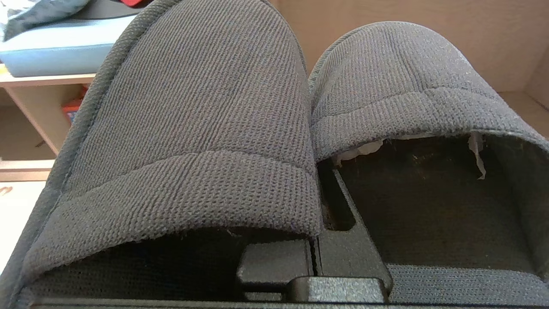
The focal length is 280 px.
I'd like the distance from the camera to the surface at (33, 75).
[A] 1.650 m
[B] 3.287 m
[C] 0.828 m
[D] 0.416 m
C
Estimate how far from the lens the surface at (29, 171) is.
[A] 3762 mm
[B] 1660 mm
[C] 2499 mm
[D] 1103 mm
D
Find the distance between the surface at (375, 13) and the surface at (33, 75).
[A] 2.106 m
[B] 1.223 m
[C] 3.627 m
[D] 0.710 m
B
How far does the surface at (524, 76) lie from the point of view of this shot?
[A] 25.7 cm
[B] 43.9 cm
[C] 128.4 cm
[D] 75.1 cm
C
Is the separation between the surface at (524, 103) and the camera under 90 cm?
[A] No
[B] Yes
A
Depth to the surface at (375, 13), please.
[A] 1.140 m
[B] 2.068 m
A
